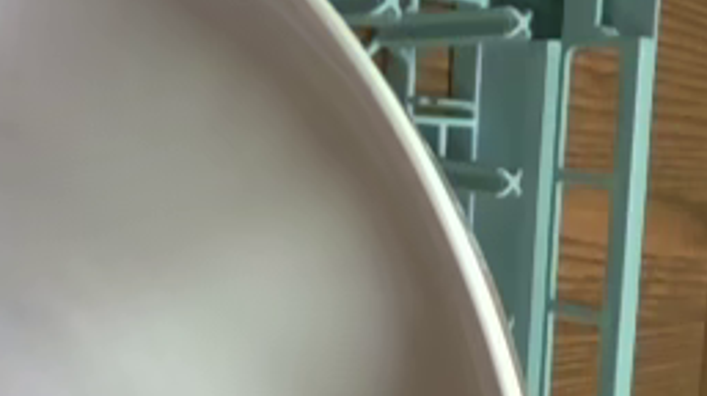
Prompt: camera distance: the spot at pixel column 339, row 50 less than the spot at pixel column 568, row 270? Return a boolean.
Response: True

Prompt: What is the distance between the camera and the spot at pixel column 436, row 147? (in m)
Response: Approx. 0.357 metres

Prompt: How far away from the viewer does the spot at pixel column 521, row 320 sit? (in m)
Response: Approx. 0.338 metres

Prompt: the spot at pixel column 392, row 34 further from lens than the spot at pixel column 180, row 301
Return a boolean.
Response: True

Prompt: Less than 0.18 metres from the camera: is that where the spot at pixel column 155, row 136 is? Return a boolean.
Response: True

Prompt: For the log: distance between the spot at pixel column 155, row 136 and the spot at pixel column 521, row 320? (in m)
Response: Approx. 0.240 metres

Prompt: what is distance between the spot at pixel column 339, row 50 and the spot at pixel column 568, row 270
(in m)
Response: Approx. 0.256 metres

